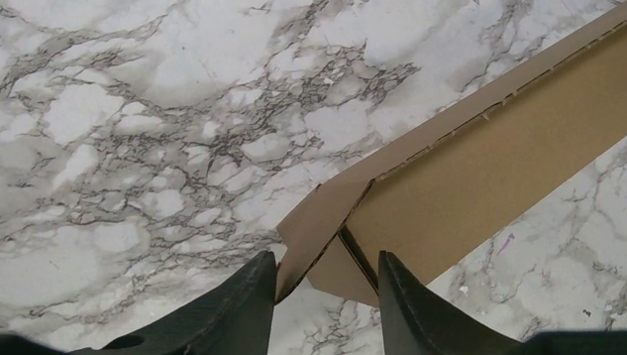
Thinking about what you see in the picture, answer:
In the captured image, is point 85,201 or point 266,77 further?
point 266,77

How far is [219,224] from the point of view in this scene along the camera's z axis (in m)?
0.349

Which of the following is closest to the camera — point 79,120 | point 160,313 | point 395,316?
point 395,316

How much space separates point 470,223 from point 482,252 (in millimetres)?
215

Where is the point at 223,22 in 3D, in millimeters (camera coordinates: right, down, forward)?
(-77, -134, 387)

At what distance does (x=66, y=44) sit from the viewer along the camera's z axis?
1.186ft

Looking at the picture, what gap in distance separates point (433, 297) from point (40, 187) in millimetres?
331

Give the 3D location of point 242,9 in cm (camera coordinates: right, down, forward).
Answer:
(-6.2, -14.7, 39.3)

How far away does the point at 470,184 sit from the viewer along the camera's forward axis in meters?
0.192

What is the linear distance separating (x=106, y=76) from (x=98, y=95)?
1.7 cm

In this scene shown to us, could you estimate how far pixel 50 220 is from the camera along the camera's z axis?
33.1 cm

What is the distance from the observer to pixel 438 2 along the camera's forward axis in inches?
16.89

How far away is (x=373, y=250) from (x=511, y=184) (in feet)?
0.247

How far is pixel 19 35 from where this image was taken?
1.172 feet

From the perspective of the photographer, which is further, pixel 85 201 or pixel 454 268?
pixel 454 268

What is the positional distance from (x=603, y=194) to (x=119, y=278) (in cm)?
45.5

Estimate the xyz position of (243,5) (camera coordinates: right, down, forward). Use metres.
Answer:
(-0.061, -0.151, 0.394)

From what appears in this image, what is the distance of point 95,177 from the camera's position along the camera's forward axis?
0.342 m

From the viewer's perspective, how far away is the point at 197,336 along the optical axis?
0.252 ft

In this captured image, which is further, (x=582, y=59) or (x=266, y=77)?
(x=266, y=77)

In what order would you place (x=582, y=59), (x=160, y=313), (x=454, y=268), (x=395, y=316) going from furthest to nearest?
(x=454, y=268) → (x=160, y=313) → (x=582, y=59) → (x=395, y=316)

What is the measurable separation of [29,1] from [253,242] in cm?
25.9

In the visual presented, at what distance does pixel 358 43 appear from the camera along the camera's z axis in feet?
1.326
